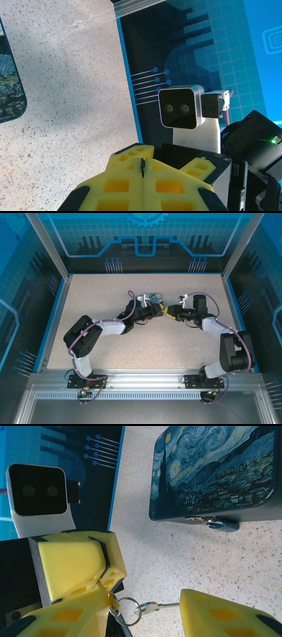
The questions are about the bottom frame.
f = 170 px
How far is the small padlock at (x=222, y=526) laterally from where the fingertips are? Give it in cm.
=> right 9.2 cm
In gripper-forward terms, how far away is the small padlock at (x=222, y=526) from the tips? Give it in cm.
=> 11.5 cm
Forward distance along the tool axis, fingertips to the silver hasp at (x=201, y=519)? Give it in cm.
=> 11.2 cm
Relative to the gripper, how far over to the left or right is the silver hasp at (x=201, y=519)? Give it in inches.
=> right 2.5 in
